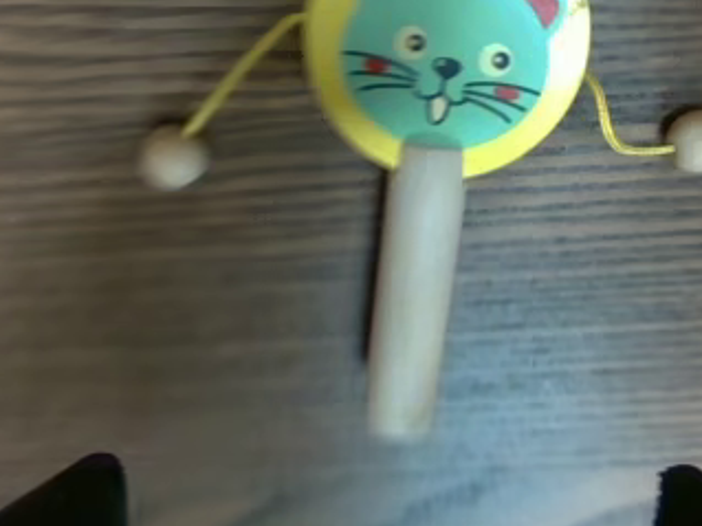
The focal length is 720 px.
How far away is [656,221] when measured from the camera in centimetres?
14.2

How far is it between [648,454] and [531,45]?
10.0 centimetres

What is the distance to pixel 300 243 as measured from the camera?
0.149 m

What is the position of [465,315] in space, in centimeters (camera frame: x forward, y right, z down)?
(15.3, 2.5, 1.1)

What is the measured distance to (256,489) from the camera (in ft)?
0.570

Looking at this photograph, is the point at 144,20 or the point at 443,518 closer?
the point at 144,20

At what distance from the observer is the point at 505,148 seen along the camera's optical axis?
12.7 cm

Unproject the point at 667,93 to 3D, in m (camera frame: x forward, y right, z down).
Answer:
(0.132, 0.061, -0.033)

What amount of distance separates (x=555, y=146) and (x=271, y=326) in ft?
0.232

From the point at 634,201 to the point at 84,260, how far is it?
0.376 ft

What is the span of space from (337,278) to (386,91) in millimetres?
43

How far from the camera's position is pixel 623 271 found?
146 millimetres

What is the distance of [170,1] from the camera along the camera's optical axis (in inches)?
5.24

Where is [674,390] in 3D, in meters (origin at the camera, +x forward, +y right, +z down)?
(0.156, 0.073, 0.029)

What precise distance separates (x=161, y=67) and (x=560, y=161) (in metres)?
0.079

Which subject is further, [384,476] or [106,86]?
[384,476]

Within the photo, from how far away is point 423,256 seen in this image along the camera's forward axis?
0.438 ft

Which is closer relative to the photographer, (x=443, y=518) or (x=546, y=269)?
(x=546, y=269)

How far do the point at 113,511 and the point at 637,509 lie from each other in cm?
12.7

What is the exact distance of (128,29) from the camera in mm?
136

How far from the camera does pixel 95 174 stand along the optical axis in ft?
0.482
